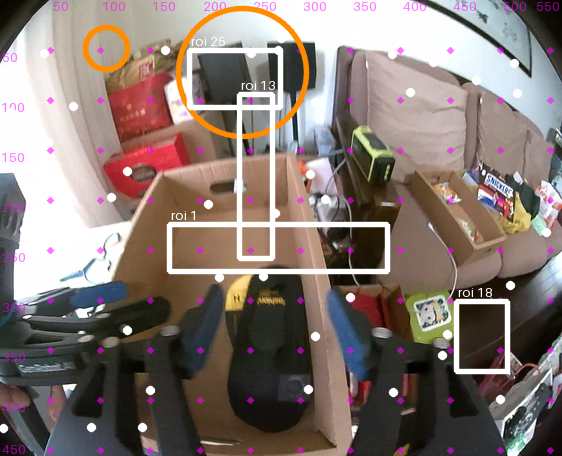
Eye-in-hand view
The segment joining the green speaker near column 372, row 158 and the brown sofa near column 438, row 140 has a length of 52.6 centimeters.
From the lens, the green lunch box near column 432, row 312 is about 51.3 centimeters away.
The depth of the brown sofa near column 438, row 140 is 62.7 centimeters.
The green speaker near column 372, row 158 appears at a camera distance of 43.1 centimeters.
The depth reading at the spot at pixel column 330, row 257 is 60.0 centimeters.
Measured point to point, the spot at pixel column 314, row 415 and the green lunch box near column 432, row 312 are 56.4 centimeters apart.
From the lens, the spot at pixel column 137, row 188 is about 68.3 centimeters away.
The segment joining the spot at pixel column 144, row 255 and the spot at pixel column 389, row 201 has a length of 47.8 centimeters.
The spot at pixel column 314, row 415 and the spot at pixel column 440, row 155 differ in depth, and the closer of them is the spot at pixel column 314, row 415.
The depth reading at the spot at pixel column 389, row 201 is 42.8 centimeters.
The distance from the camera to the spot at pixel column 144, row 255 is 26.7 centimeters.
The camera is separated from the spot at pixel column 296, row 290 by 28.0 centimeters.
